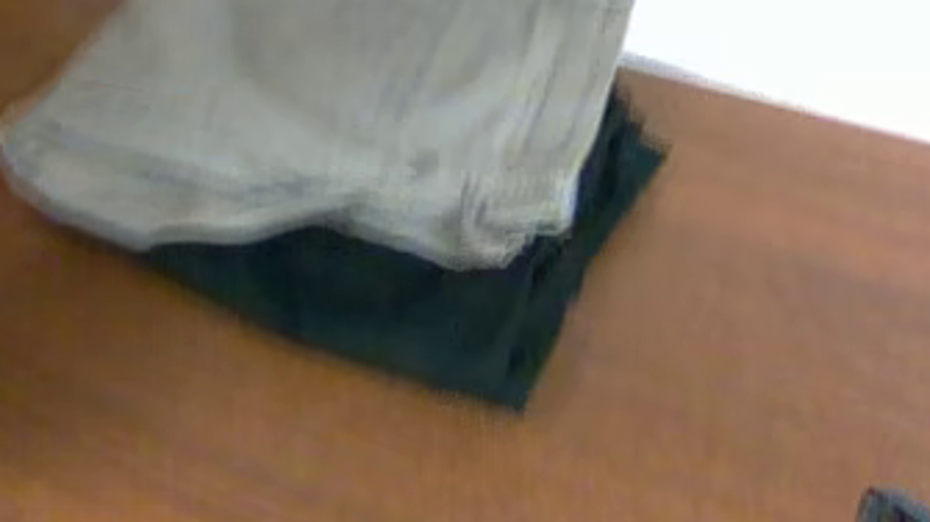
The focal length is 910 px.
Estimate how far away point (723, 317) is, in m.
0.473
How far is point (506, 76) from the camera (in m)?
0.507
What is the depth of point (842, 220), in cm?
53.2
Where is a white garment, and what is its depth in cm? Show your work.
Location: (345, 73)
Endpoints: (68, 65), (606, 93)
Span in the image = √((606 − 68)² + (93 − 65)²) = 539 px
Actual span ≈ 28.9 cm
Depth = focal length × actual span / span in the image = 910 × 28.9 / 539 = 48.8 cm
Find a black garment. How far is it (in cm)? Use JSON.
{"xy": [456, 329], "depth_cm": 42.0}
